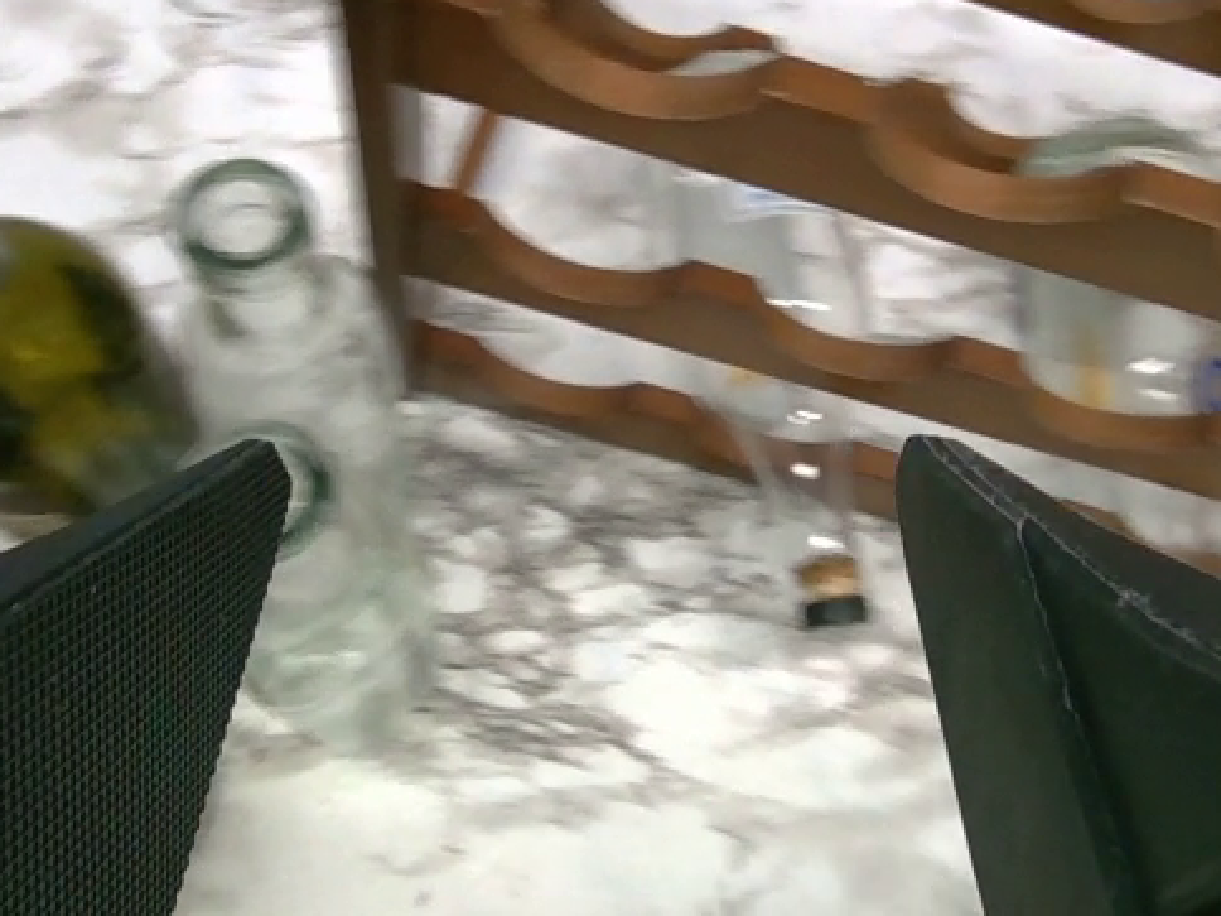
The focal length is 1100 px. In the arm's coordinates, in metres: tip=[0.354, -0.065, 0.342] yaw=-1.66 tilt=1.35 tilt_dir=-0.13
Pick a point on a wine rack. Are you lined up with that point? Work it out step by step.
Wine rack: pixel (975, 185)
Going straight down, the gripper lands at: (477, 744)
Gap right in the image ≈ 0.111 m
Gap up in the image ≈ 0.112 m
Image right, in the arm's axes = (cos(yaw), sin(yaw)) = (cos(-1.66), sin(-1.66)) = (-0.089, -0.996)
Image up, in the arm's axes = (-sin(yaw), cos(yaw)) = (0.996, -0.089)
Move = gap right · image right + gap up · image up = 0.111 · (-0.089, -0.996) + 0.112 · (0.996, -0.089) = (0.102, -0.121) m
Target = tip + move = (0.354, -0.065) + (0.102, -0.121) = (0.456, -0.186) m
Distance to move = √(0.102² + (-0.121)²) = 0.158 m
Lined up (within 0.02 m)? 0.158 ≥ 0.02, so no
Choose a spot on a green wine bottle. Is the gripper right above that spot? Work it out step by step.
Green wine bottle: pixel (6, 362)
Going straight down, the gripper lands at: (477, 744)
Gap right in the image ≈ -0.128 m
Gap up in the image ≈ 0.063 m
Image right, in the arm's axes = (cos(yaw), sin(yaw)) = (cos(-1.66), sin(-1.66)) = (-0.089, -0.996)
Image up, in the arm's axes = (-sin(yaw), cos(yaw)) = (0.996, -0.089)
Move = gap right · image right + gap up · image up = -0.128 · (-0.089, -0.996) + 0.063 · (0.996, -0.089) = (0.074, 0.122) m
Target = tip + move = (0.354, -0.065) + (0.074, 0.122) = (0.428, 0.057) m
Distance to move = √(0.074² + 0.122²) = 0.143 m
Lined up (within 0.02 m)? 0.143 ≥ 0.02, so no
